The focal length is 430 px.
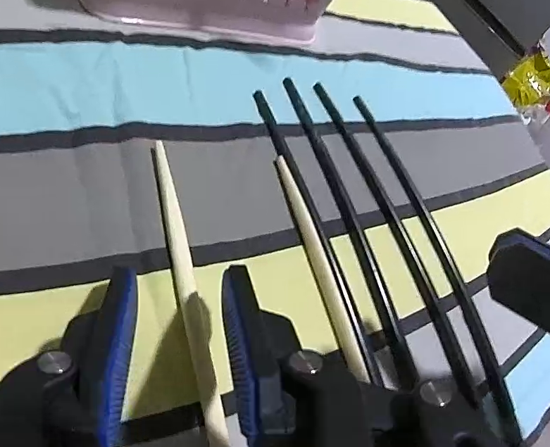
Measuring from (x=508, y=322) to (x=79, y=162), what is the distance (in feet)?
0.794

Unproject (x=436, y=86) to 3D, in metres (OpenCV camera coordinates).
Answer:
(0.127, -0.098, 0.303)

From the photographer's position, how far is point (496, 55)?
1.041 m

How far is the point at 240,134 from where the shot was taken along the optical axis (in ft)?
0.608

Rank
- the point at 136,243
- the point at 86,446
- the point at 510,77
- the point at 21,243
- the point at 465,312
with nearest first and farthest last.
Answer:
1. the point at 86,446
2. the point at 21,243
3. the point at 136,243
4. the point at 465,312
5. the point at 510,77

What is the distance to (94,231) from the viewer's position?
0.437 ft

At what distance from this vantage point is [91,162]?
143mm

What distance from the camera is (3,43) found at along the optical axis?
0.143 m

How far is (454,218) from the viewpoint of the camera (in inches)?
9.45

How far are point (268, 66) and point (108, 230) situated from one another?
0.419 ft

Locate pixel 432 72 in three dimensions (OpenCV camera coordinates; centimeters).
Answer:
(12.9, -11.2, 31.2)

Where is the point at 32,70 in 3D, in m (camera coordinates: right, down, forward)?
(-0.095, -0.060, 0.144)

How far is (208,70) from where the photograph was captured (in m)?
0.192

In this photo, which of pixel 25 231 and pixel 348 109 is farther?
pixel 348 109

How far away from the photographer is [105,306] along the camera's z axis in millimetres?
98

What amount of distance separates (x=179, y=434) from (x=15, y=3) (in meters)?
0.195

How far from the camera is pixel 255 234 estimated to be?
0.167 m

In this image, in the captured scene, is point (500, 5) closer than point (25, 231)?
No

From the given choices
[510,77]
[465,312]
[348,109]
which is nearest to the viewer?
[465,312]

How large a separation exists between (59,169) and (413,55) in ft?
0.909

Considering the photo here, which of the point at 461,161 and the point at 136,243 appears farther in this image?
the point at 461,161

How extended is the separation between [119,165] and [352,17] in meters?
0.235

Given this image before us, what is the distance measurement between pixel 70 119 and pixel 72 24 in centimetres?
5.9
